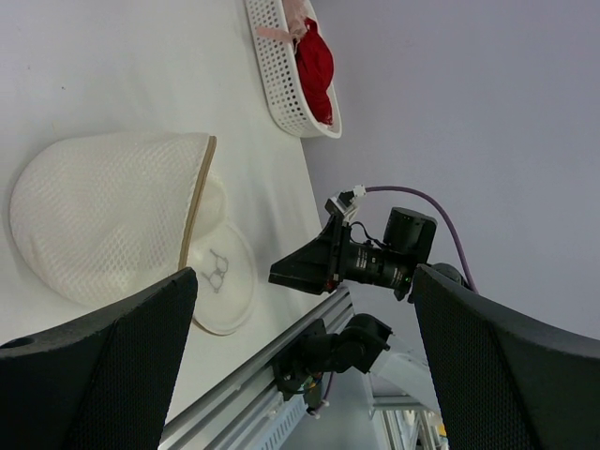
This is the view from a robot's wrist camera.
> Point (347, 313) is how far from the camera? Measure in m.
0.895
> What distance separates the bag seen at (103, 220) from point (97, 256)? Measure in m.
0.029
> what depth is the basket seen at (281, 80) at
Measure in m.
0.695
